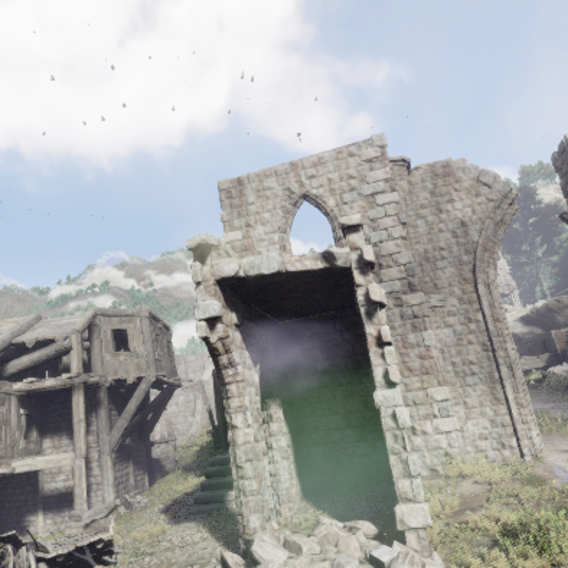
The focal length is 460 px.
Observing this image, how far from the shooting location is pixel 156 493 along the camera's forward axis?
782 inches

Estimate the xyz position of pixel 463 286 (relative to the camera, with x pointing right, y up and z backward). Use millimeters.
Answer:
(5409, -81, -14637)

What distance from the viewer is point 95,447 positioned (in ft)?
57.8

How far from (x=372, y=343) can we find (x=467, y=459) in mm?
5881

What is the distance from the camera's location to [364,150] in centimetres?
1588

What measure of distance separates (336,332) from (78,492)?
10254mm

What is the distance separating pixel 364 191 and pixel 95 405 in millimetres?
13253

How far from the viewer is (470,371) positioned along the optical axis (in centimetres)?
1401

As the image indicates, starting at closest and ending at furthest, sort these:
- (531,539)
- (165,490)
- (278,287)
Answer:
(531,539)
(278,287)
(165,490)

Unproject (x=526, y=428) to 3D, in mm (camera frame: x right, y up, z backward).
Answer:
(6608, -3996, -13269)

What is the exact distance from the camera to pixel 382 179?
15.5m

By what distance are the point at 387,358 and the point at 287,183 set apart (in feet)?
28.3

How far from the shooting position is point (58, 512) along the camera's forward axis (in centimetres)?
1685

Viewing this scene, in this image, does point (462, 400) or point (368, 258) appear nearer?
point (368, 258)

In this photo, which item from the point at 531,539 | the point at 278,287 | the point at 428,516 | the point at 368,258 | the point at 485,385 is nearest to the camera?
the point at 531,539

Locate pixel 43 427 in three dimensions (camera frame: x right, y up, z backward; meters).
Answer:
(-9.73, -5.81, -17.76)

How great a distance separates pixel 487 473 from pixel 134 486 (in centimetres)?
1460

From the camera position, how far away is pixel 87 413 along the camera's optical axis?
59.1ft

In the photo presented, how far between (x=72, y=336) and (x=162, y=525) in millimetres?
7633

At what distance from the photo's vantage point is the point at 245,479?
31.1 feet

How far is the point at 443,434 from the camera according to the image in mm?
13364

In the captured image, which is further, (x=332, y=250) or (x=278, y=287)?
(x=278, y=287)

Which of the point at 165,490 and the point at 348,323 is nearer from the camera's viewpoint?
the point at 348,323
